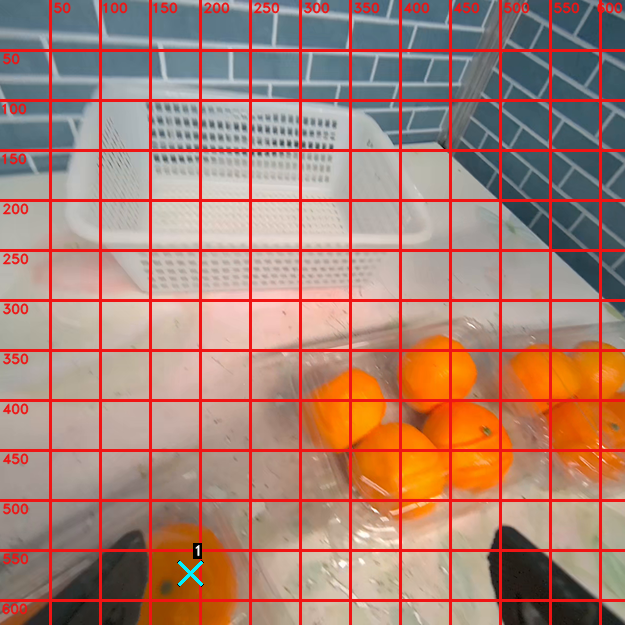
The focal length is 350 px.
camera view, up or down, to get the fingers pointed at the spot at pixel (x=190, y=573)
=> Down.
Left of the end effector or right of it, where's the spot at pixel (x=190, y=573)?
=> Left.
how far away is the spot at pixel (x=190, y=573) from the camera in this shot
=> Roughly 8.0 inches.
